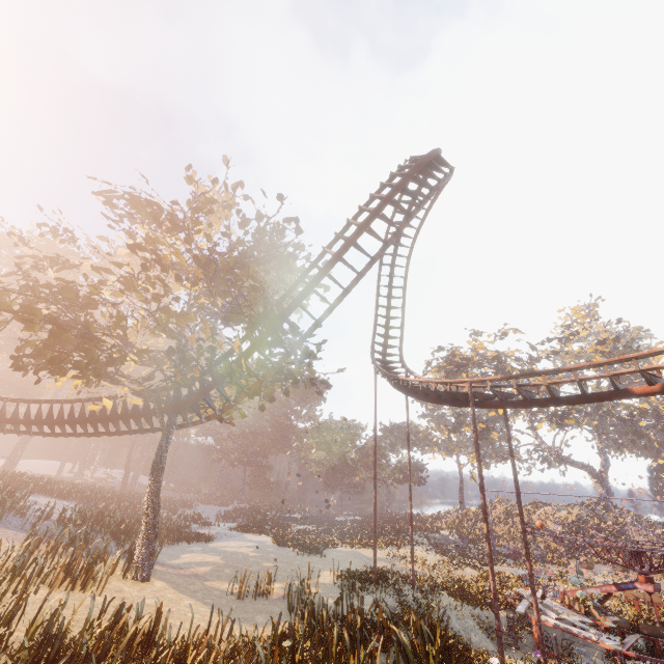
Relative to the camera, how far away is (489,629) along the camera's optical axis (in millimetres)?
14500

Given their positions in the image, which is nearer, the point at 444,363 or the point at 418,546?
the point at 418,546

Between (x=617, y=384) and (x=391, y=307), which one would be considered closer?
(x=617, y=384)

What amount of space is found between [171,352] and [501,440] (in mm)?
75393

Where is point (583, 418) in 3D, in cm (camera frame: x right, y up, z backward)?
(3164, -1089, -4175)

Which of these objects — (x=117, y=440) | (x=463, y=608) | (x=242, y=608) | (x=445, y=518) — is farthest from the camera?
(x=117, y=440)

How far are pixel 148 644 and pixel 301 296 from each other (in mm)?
11440

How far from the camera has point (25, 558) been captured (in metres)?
10.5

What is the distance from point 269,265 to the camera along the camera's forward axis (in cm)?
1989

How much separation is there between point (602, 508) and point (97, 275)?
85.5 m

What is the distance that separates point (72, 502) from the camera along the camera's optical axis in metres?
31.5

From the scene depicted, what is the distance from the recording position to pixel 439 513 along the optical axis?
53.7 m

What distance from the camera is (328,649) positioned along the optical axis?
369 inches

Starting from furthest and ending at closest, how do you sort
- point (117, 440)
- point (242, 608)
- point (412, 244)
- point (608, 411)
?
1. point (117, 440)
2. point (608, 411)
3. point (412, 244)
4. point (242, 608)

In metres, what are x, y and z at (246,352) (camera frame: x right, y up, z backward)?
(-3.72, -0.88, -14.41)

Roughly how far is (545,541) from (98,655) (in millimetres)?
44664

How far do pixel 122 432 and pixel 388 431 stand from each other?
61827mm

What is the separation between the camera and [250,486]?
231ft

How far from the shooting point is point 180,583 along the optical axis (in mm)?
14883

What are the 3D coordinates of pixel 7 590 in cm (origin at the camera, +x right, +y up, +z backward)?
(-917, -732, -939)

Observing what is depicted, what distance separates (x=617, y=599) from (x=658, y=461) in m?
59.3

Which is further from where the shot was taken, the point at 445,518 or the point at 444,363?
the point at 445,518

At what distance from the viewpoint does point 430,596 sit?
16.6m
